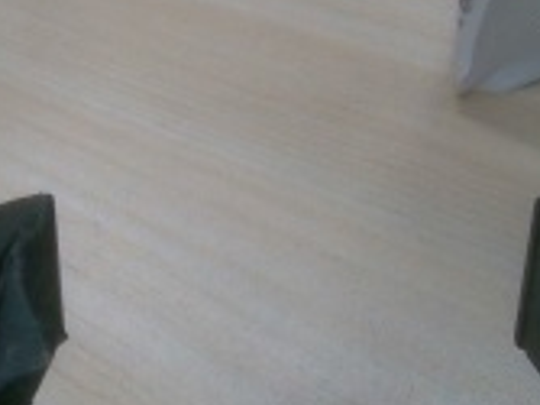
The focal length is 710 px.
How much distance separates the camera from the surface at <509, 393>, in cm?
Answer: About 14.1cm.
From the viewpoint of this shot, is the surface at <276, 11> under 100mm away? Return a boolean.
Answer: False
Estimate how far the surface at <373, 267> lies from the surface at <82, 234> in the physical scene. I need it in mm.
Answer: About 73mm.
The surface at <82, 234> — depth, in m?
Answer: About 0.176m.
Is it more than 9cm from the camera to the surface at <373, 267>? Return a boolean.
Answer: True
